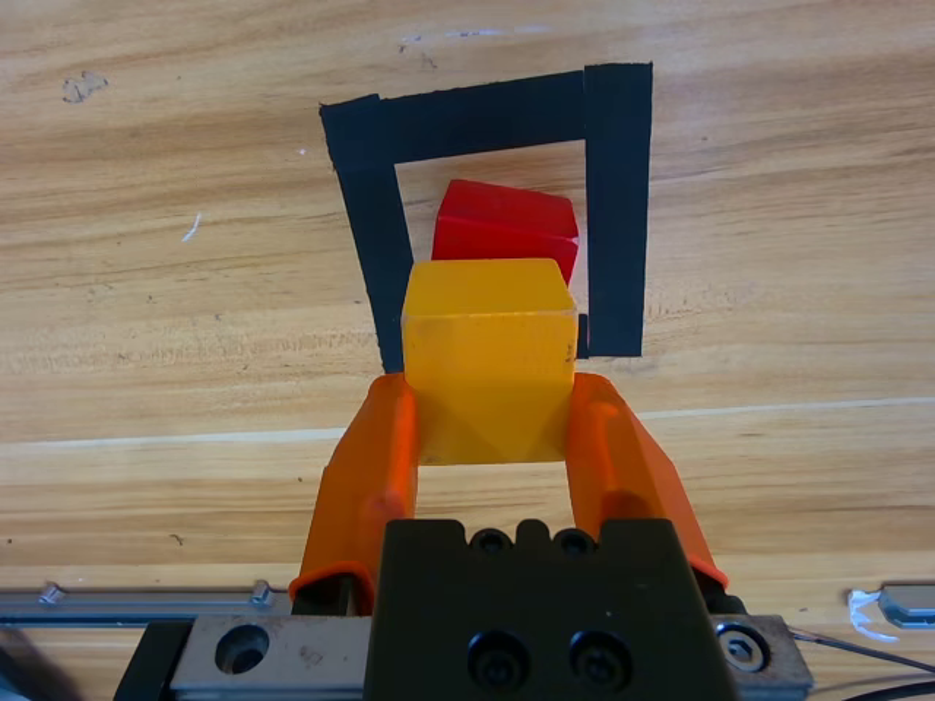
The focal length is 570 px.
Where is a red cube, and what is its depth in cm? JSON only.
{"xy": [507, 231], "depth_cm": 15.6}
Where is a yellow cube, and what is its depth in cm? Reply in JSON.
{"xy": [488, 359], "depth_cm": 12.8}
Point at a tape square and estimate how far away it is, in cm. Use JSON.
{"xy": [617, 206], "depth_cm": 19.0}
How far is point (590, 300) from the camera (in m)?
0.210
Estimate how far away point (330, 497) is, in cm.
10.5
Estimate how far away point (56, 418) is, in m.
0.266
